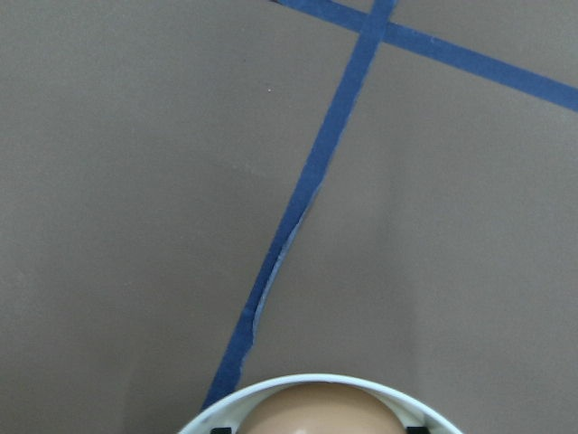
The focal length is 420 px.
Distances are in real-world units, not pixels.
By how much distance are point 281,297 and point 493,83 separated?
5.24 inches

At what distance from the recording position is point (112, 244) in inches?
7.17

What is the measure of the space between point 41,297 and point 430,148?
180 mm

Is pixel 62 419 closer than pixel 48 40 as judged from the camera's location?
Yes

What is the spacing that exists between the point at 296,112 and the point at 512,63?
0.099 metres

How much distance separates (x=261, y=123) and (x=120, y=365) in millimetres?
120

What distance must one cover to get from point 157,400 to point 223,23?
168 millimetres

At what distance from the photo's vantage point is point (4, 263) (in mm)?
182

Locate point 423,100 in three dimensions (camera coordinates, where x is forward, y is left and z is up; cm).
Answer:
(18.6, -5.9, 5.3)

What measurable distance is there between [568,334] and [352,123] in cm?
12.6

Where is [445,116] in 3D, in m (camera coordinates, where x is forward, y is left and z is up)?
(0.185, -0.069, 0.046)

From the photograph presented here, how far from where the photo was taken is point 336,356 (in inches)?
6.85

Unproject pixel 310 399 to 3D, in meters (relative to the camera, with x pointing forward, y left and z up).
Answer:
(0.144, -0.007, -0.061)

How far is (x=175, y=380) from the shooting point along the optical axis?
0.573ft

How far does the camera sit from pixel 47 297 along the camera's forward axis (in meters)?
0.180

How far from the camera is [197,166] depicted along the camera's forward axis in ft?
0.608

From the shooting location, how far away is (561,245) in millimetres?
177

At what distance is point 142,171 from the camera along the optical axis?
0.186 metres

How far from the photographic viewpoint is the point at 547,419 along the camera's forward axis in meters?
0.169
